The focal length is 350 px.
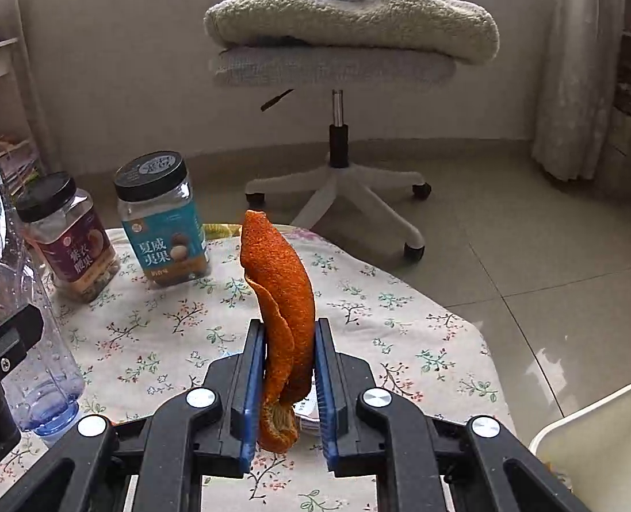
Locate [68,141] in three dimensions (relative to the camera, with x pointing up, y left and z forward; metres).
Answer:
(0.451, 0.972, 1.099)

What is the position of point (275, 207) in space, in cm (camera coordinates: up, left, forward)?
(15.0, 12.5, 109.2)

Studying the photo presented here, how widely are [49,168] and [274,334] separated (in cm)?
142.4

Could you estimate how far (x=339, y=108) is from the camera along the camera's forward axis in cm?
83.1

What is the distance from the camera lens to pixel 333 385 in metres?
0.084

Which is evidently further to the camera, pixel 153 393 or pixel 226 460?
pixel 153 393

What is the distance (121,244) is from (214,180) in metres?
0.789

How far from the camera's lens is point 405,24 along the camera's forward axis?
485mm

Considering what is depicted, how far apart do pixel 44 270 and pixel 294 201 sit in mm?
768

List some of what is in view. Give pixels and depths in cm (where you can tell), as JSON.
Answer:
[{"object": "folded cream blanket", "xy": [349, 18], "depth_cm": 49.1}, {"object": "office chair", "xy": [337, 58], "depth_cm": 53.9}, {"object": "dark-labelled jar", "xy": [73, 242], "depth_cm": 38.1}, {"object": "white bin", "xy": [625, 461]}, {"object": "teal-labelled jar", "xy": [165, 225], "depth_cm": 39.3}]

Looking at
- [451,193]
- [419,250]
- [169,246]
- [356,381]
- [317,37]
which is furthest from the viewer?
[451,193]

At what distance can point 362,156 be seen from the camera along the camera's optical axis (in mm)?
1324

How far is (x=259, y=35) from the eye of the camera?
552 millimetres

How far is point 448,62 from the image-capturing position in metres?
0.550

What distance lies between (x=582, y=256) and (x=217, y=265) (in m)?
1.018

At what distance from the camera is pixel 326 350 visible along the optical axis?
0.098m

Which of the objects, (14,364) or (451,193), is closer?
(14,364)

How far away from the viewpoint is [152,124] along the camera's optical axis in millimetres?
1147
